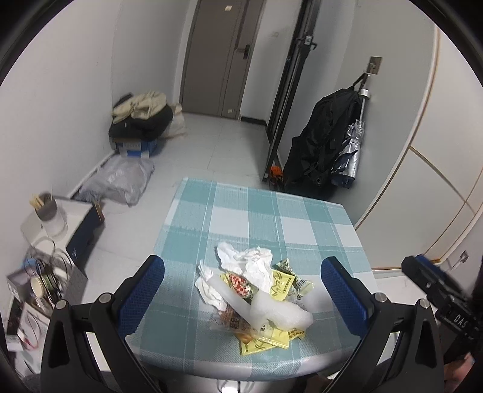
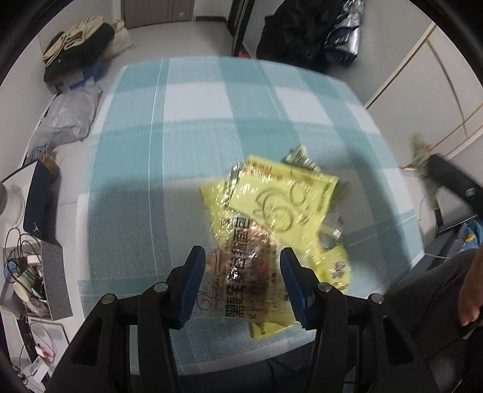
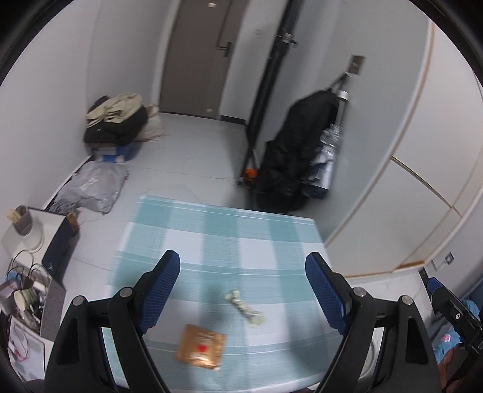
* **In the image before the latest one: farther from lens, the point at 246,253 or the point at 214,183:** The point at 214,183.
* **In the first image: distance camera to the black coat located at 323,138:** 0.496 m.
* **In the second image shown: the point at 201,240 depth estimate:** 0.132 m.
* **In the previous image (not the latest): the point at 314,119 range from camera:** 0.210 m.
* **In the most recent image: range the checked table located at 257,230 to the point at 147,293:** 0.335 m.
